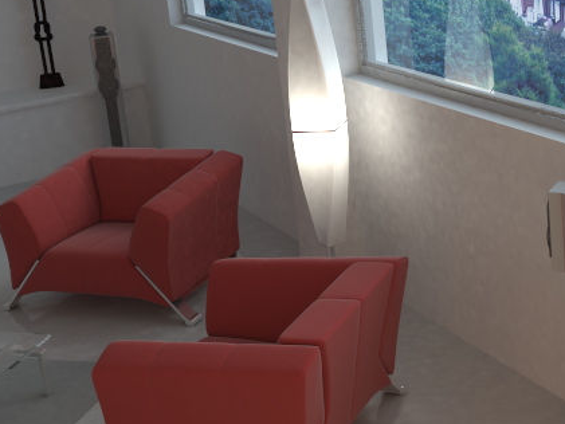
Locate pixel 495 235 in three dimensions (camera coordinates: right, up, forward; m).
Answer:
(0.98, -0.11, 5.47)

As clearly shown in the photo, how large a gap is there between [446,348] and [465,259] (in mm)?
466

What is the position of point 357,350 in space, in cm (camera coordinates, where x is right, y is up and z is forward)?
(30, -55, 481)

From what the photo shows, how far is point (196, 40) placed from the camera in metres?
8.53

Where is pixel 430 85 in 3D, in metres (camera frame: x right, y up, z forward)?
(0.74, 0.63, 5.89)

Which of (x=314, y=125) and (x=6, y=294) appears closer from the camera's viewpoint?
(x=314, y=125)

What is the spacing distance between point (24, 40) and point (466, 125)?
557 centimetres

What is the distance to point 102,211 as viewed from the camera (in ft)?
23.9

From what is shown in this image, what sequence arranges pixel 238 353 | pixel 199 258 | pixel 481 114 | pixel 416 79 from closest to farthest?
pixel 238 353 → pixel 481 114 → pixel 416 79 → pixel 199 258

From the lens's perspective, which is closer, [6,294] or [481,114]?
[481,114]

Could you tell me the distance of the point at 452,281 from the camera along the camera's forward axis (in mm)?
5938

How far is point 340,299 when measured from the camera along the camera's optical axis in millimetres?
4740

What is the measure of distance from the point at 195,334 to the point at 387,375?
148 centimetres

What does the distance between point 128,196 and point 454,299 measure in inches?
87.7

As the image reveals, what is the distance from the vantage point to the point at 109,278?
6.61m

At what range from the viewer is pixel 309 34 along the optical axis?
5.89m

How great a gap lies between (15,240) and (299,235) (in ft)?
5.35

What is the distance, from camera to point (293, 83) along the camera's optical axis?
600 centimetres

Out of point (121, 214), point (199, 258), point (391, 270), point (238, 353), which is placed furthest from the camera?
point (121, 214)

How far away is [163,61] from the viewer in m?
9.33

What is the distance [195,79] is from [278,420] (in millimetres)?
4726

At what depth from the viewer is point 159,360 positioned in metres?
4.56

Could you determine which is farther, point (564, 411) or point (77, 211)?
point (77, 211)
